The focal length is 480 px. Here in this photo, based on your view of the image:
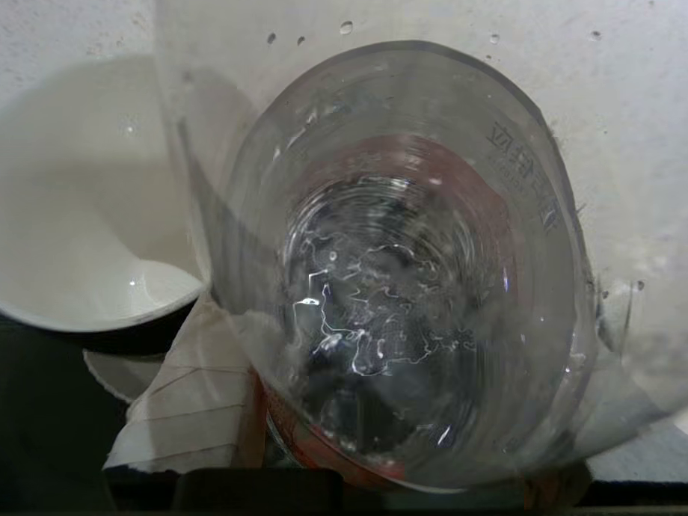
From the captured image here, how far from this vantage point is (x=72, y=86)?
14.9cm

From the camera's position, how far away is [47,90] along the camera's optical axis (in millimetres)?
146

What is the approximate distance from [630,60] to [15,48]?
0.376 metres

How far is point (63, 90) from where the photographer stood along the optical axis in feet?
0.487

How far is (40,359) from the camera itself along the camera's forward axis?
0.209 m

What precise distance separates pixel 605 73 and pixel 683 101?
46 millimetres

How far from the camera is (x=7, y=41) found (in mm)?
290

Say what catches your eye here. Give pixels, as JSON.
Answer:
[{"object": "bottle", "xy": [400, 292]}]

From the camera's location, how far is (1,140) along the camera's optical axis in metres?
0.140

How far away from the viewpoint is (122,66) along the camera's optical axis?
6.09 inches

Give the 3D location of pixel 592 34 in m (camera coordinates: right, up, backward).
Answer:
(0.157, 0.141, -0.306)

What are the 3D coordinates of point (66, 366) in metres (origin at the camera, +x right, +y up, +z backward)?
(-0.123, -0.048, -0.209)

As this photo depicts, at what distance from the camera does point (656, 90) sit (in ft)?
0.889
